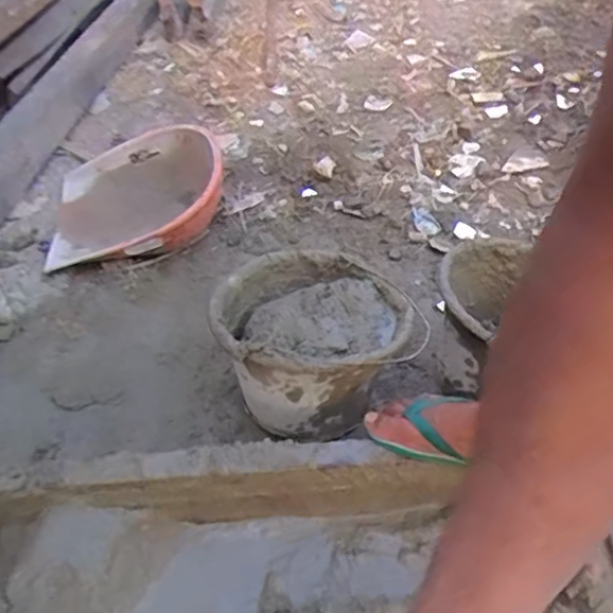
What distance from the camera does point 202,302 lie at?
1.244m

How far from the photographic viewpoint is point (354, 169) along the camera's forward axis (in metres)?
1.614

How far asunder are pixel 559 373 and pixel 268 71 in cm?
191.2

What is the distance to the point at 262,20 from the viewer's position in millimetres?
2423

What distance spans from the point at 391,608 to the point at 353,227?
34.58 inches

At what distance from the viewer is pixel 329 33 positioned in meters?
2.312

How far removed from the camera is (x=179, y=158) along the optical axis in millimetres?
1554

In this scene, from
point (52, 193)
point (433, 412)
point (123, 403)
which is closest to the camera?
point (433, 412)

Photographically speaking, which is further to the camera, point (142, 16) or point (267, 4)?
point (267, 4)

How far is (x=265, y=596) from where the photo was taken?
2.598 ft

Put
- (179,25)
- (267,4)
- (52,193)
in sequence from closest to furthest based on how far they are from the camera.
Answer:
1. (52,193)
2. (179,25)
3. (267,4)

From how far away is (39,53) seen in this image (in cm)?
166.5

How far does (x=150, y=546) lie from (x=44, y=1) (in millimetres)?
1695

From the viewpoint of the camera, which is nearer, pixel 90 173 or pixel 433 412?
pixel 433 412

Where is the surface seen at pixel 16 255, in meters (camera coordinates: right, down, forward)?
(-0.642, -0.114, 1.376)

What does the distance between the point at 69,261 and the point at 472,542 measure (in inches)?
47.43

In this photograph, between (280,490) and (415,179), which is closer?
(280,490)

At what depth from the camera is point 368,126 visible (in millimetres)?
1772

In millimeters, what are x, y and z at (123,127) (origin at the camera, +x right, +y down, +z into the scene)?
(-529, -517, 1801)

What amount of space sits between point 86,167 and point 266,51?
88.7 cm

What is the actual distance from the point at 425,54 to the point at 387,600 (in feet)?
6.170

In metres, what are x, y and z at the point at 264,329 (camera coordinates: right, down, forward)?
(-0.063, 0.034, 0.935)

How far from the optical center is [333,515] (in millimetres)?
858
